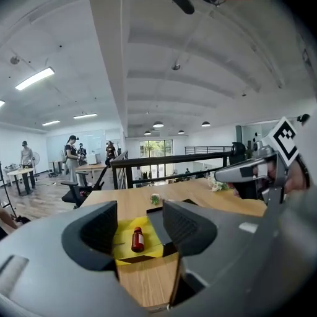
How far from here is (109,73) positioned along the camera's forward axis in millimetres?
868

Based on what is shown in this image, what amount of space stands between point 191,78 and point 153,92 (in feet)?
5.928

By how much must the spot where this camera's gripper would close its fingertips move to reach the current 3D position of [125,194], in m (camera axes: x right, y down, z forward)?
(-0.253, 0.255, 0.607)

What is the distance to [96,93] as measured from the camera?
307.7 cm

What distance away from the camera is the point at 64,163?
1.777m

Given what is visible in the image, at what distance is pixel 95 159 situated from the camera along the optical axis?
2.081 metres

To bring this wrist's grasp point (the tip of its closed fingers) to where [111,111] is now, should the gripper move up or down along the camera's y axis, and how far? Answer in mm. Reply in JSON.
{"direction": "up", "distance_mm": 3012}

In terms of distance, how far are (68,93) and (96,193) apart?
4603 millimetres

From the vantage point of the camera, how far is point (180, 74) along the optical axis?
2845 millimetres

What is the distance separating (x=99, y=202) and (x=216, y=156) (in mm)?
1498

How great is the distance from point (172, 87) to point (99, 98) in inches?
138.68

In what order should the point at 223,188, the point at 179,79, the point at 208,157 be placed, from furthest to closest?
the point at 179,79
the point at 208,157
the point at 223,188

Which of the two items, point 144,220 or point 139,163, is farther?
point 139,163

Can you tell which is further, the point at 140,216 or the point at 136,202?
the point at 136,202

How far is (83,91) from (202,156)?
4.803 meters

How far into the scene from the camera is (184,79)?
3.146 metres

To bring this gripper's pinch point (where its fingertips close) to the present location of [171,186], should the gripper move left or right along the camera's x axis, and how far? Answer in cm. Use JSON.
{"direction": "right", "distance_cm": 13.7}

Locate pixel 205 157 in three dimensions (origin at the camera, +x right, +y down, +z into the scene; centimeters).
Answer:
(62.5, -1.1, 121.7)

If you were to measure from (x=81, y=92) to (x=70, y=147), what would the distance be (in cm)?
278.2

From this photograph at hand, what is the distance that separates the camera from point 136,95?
3950mm

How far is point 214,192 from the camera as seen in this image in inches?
28.35

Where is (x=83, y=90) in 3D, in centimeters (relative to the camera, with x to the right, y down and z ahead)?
(-295.3, -286.3, 255.8)

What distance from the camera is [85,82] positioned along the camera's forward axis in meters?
2.198

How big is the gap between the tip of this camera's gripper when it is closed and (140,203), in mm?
567

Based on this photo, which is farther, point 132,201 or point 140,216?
point 132,201

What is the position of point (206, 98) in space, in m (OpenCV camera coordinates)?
(2.892, -3.440, 4.708)

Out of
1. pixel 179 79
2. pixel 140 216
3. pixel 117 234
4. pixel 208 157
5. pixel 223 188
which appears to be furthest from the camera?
pixel 179 79
